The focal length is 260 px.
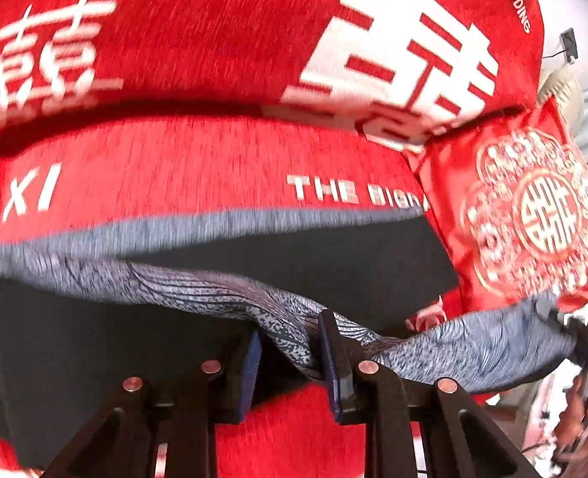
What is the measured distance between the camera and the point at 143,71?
7.16 inches

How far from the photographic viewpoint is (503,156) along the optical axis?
1.005 feet

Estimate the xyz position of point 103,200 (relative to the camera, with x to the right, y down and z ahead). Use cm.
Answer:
(-17.5, -3.7, 19.2)

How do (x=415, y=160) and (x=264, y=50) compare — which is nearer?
(x=264, y=50)

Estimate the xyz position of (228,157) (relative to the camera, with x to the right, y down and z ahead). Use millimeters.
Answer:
(-69, -87, 265)

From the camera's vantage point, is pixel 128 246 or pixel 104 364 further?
pixel 128 246

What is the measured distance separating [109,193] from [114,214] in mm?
25

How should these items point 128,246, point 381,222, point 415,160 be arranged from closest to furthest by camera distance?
point 128,246
point 381,222
point 415,160

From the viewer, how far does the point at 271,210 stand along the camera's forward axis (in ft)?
0.806

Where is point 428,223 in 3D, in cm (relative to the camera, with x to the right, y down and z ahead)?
(20.5, -2.4, 36.1)

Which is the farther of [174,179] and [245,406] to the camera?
[174,179]

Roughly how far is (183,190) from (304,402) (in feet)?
0.748

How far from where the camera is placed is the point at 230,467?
155mm

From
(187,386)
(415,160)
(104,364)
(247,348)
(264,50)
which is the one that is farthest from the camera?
(415,160)

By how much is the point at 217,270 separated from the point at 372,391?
0.163 meters

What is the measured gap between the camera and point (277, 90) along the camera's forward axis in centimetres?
26.0

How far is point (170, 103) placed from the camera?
0.254m

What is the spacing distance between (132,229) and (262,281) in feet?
0.391

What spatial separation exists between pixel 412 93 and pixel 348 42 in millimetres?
137

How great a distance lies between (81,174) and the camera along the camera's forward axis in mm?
190

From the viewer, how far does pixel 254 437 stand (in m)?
0.174

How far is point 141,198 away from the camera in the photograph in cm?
20.9
